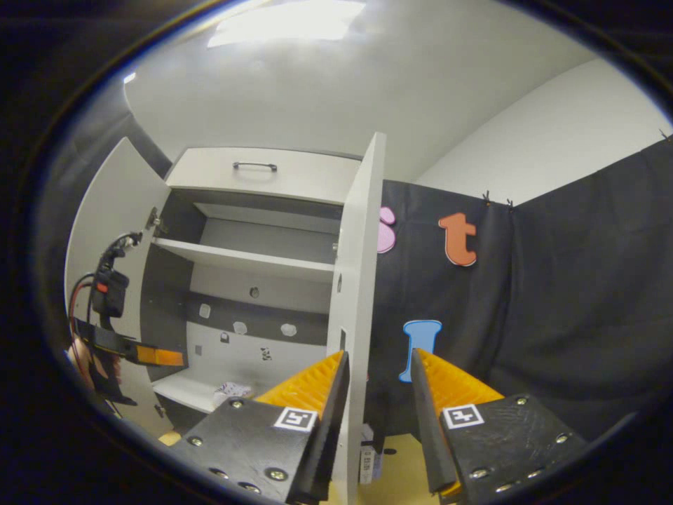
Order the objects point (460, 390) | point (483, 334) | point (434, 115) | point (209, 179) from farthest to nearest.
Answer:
point (434, 115)
point (483, 334)
point (209, 179)
point (460, 390)

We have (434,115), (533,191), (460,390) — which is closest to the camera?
(460,390)

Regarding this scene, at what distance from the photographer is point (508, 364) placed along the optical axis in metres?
0.675

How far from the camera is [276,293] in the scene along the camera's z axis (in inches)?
27.15

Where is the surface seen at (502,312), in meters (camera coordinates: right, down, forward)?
(0.749, 0.316, 0.795)

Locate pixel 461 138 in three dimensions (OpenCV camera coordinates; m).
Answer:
(1.107, -1.238, 1.629)

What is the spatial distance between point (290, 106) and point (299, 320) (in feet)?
6.028

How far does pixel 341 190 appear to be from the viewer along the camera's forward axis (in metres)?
0.480

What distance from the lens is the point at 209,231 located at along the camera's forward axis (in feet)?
2.299

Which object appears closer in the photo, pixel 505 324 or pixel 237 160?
pixel 237 160

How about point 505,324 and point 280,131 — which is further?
point 280,131

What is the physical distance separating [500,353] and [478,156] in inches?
63.72

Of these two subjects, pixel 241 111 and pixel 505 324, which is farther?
pixel 241 111

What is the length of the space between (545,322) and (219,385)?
1.245m

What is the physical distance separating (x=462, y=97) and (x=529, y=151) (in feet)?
2.485

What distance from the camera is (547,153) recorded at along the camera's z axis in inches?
29.25

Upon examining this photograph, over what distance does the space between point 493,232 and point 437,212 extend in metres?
0.317

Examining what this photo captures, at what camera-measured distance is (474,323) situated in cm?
74.3

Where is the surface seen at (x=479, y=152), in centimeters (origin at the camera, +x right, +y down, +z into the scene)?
(110.2, -94.2, 139.2)

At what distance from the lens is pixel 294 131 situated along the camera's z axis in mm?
1841

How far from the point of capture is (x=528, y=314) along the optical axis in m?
0.679

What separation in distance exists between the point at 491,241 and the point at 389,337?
669 mm

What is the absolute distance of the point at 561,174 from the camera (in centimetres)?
66.2
